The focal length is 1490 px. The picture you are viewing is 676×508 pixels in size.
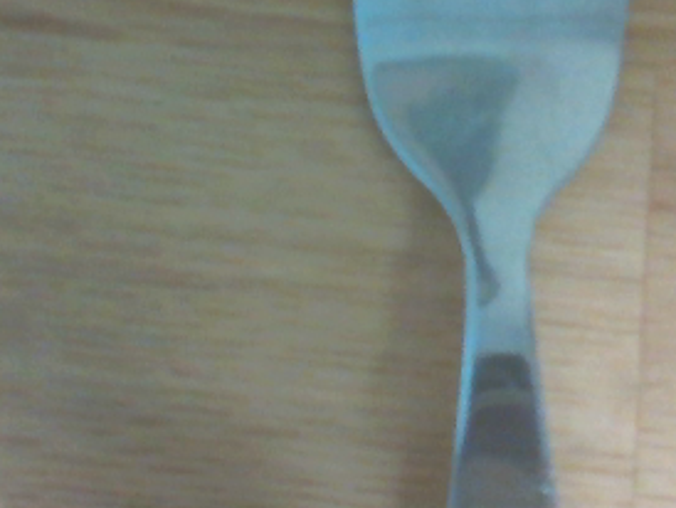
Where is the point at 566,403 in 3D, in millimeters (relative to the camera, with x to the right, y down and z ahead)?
(23, 15, 155)

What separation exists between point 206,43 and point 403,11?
0.067ft

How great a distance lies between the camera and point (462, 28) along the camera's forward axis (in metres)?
0.150

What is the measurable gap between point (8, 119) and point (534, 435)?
61 millimetres

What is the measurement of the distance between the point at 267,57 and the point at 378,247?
23 millimetres

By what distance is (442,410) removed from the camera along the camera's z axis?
0.508ft

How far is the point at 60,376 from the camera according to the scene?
15.1cm

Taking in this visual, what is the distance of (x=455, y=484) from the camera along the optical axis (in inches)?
5.86

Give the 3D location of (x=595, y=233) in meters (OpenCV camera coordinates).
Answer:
(0.026, -0.002, 0.155)

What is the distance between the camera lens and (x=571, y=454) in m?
0.156

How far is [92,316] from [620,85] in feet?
0.193

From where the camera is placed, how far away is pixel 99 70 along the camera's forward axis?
0.151m

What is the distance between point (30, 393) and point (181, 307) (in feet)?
0.058

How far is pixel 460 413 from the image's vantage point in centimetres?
15.1

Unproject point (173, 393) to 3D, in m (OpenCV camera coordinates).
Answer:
(-0.017, 0.014, 0.152)

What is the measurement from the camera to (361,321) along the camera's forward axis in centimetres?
15.4

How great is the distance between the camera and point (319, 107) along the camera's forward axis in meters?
0.153
